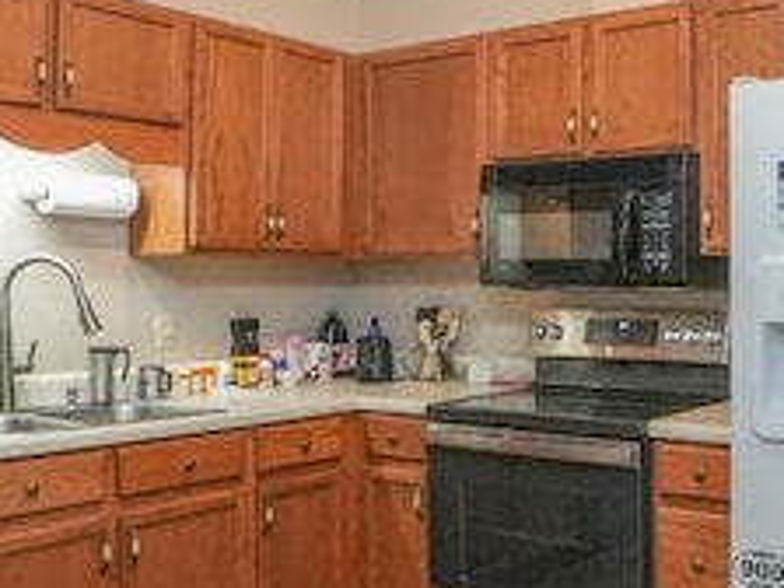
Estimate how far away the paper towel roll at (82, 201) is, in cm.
344.1
